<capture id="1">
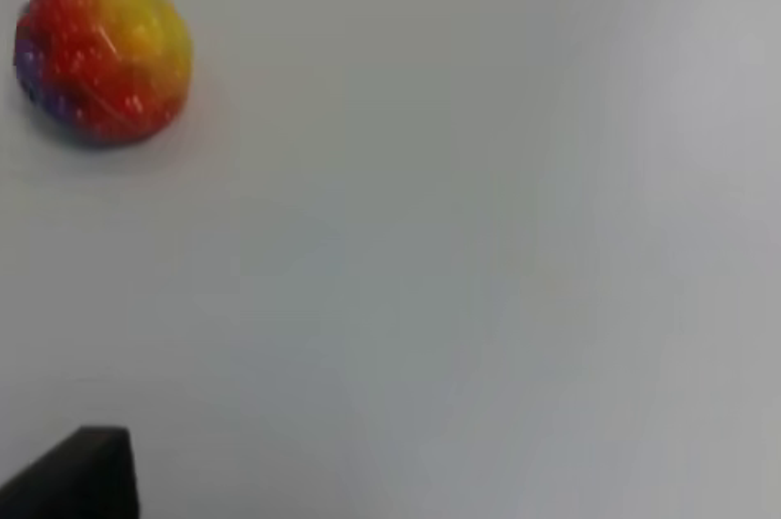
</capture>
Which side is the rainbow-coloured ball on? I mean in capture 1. left
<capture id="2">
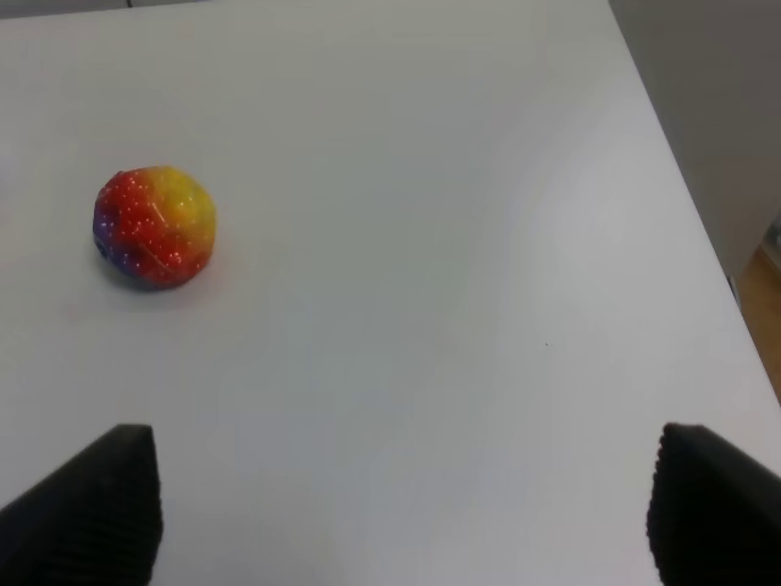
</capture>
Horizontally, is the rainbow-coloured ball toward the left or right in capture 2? left
